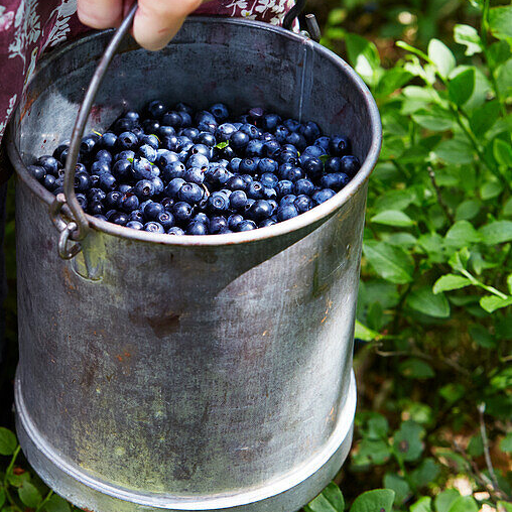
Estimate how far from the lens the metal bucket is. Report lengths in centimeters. 72.8
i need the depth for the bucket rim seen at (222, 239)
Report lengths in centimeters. 69.8
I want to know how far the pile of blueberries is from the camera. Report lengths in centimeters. 81.4
